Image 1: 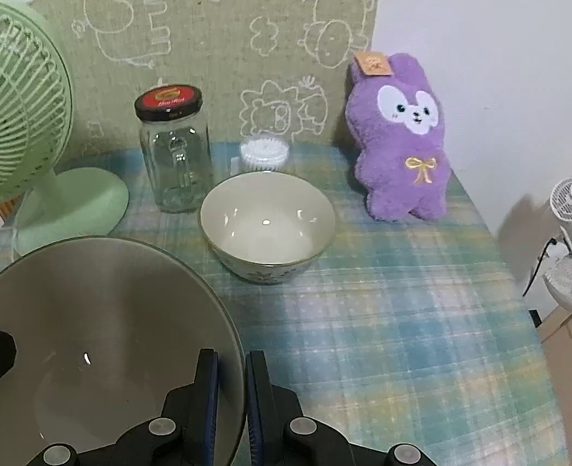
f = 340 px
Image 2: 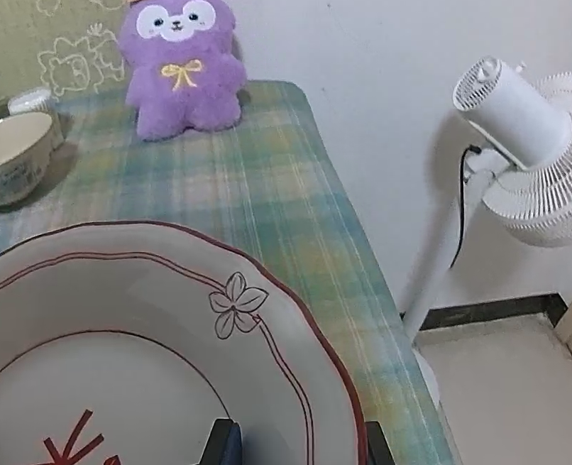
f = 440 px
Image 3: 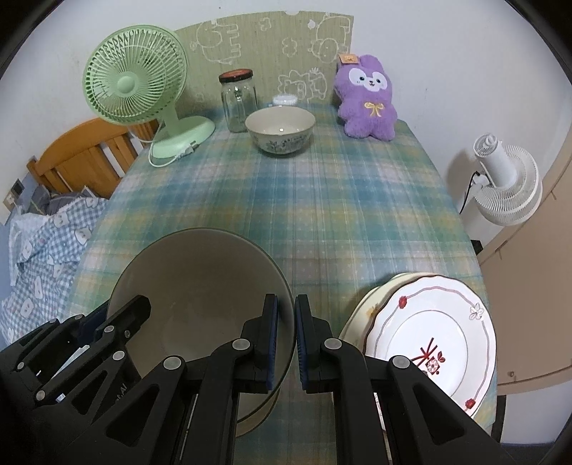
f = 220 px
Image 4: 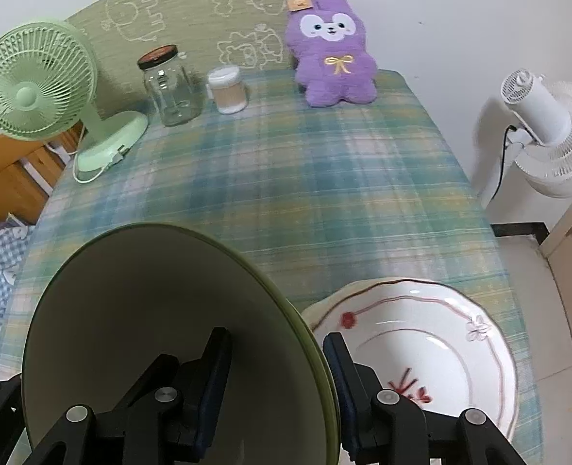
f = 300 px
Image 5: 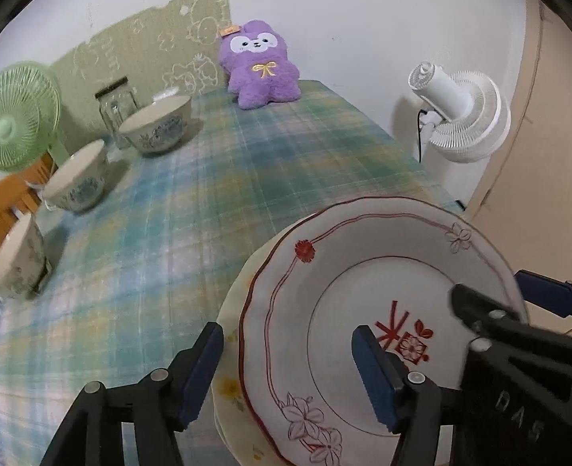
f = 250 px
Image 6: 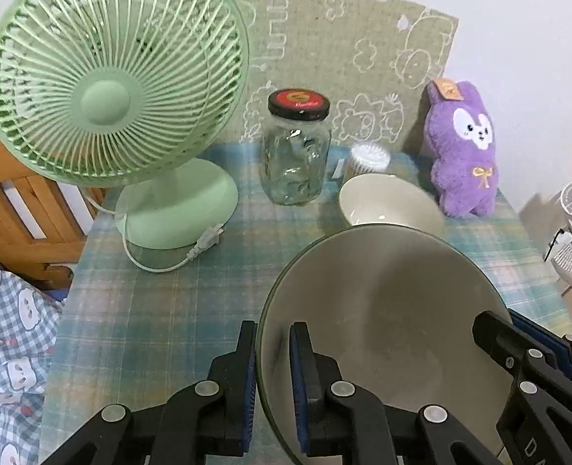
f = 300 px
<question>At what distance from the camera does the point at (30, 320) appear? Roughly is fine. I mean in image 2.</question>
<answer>0.14 m.</answer>
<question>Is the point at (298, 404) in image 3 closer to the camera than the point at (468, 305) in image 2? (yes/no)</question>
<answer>Yes.</answer>
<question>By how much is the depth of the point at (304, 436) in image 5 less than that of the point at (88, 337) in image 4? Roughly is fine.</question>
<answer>0.03 m.</answer>
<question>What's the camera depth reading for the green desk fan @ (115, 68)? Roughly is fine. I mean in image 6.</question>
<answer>0.15 m.</answer>
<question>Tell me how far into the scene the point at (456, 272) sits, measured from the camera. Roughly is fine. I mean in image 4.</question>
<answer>0.27 m.</answer>
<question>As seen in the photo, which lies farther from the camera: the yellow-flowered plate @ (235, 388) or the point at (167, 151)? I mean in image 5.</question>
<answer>The point at (167, 151).</answer>
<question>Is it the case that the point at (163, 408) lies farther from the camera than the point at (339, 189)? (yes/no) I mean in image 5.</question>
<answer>No.</answer>
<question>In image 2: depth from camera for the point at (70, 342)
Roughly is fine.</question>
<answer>0.14 m.</answer>
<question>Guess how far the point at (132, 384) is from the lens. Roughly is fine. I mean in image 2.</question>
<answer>0.13 m.</answer>
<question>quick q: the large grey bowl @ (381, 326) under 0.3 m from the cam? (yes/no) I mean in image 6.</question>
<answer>Yes.</answer>
